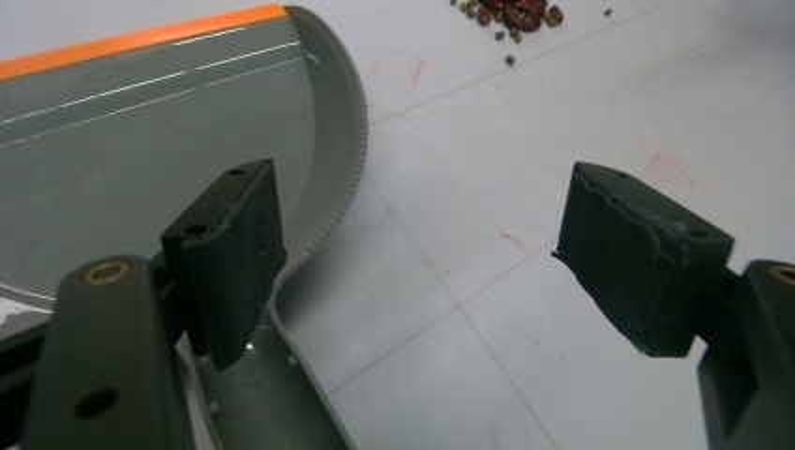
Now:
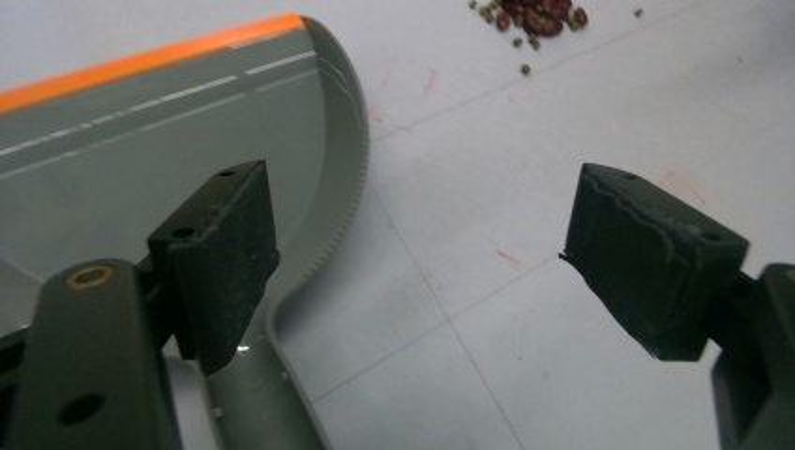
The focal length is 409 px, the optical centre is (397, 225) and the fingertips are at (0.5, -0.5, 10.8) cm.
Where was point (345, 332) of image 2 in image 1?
[350, 322]
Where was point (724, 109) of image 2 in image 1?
[697, 97]
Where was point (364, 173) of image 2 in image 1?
[363, 159]
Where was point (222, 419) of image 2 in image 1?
[218, 415]
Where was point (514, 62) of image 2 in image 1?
[498, 54]
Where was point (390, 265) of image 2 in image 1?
[392, 250]
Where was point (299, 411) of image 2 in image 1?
[314, 407]
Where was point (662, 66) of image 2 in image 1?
[636, 59]
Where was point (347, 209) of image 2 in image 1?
[344, 193]
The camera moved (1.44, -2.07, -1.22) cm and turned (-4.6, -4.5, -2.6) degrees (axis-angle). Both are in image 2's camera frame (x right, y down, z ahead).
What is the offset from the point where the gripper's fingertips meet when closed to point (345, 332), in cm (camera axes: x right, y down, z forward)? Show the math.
In image 1: (350, 322)
Lens distortion: small
Corrected for the turn = (350, 322) rotated by (4.6, 4.5, 2.6) degrees = (379, 286)
Disparity in y = 286 - 332 = -46 px
Pixels from centre = 286 - 225 = 61 px
Depth = (focal length * move down - pixels from centre * move ahead) / disparity = (409 * (-2.07) - 61 * (-1.22)) / (-46) = (-846.63 - (-74.42)) / (-46) = -772.21 / (-46) = 16.8 cm
Right of the camera = (x - centre x) * depth / focal length = (345 - 397) * 16.8 / 409 = -2.1 cm
Down from the camera = (y - centre y) * depth / focal length = (332 - 225) * 16.8 / 409 = 4.4 cm
Offset = (right, down, depth) - fingertips = (-2.1, 4.4, 16.8) - (0.5, -0.5, 10.8) = (-2.6, 4.9, 6.0) cm
Between the fingers? no
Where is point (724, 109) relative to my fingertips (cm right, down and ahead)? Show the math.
In image 1: (697, 97)
Lens distortion: small
Corrected for the turn = (697, 97) rotated by (4.6, 4.5, 2.6) degrees = (766, 66)
Disparity in y = 66 - 109 = -43 px
Pixels from centre = 66 - 225 = -159 px
Depth = (focal length * move down - pixels from centre * move ahead) / disparity = (409 * (-2.07) - (-159) * (-1.22)) / (-43) = (-846.63 - 193.98) / (-43) = -1040.61 / (-43) = 24.2 cm
Right of the camera ~ 19.6 cm
Down from the camera ~ -6.9 cm
Offset = (right, down, depth) - fingertips = (19.6, -6.9, 24.2) - (0.5, -0.5, 10.8) = (19.1, -6.4, 13.4) cm
Between the fingers? no
